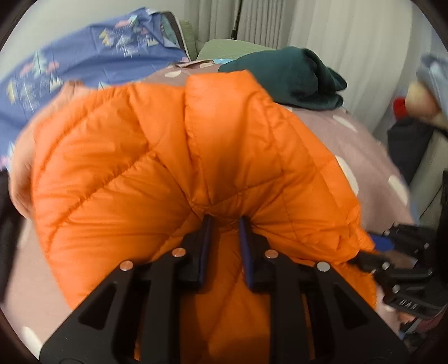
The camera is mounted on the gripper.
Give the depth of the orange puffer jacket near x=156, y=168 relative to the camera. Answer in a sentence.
From the viewpoint of this photo, the orange puffer jacket near x=156, y=168 is 10.7cm away.
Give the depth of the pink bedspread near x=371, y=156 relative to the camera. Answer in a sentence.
From the viewpoint of this photo, the pink bedspread near x=371, y=156 is 23.0cm away.
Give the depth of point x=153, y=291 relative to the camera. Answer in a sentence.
From the viewpoint of this photo, point x=153, y=291 is 5.0cm away.
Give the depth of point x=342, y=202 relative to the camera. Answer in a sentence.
From the viewpoint of this photo, point x=342, y=202 is 10.9cm away.
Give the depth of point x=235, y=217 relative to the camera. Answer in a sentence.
From the viewpoint of this photo, point x=235, y=217 is 11.2cm away.
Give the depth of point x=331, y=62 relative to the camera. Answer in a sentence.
From the viewpoint of this photo, point x=331, y=62 is 64.0cm away.
